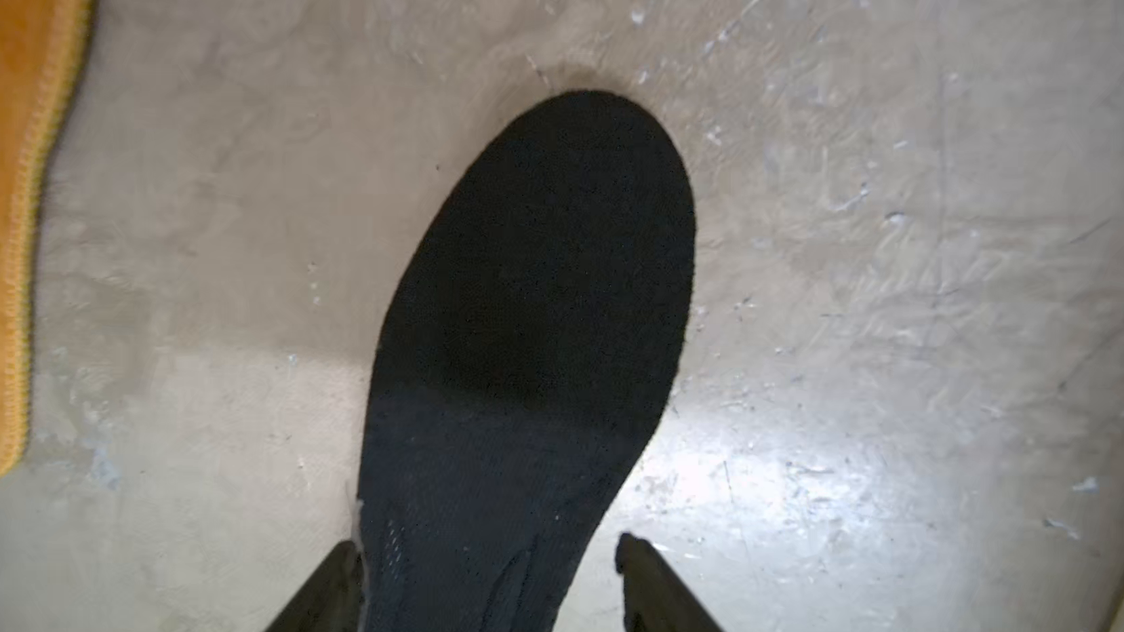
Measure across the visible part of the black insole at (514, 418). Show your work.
Actual size ≈ 8.1 cm
Edge pixels: (371, 374), (639, 458)
Size in the image = √((639 − 371)² + (458 − 374)²) = 281 px
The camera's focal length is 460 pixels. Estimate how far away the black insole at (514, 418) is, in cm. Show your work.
Distance from the camera = focal length × actual size / size in the image = 460 × 8.1 / 281 = 13.3 cm
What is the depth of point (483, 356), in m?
0.13
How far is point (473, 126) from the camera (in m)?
0.12
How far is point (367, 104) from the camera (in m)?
0.12
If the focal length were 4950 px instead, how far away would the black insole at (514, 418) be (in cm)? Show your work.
Distance from the camera = focal length × actual size / size in the image = 4950 × 8.1 / 281 = 142.7 cm
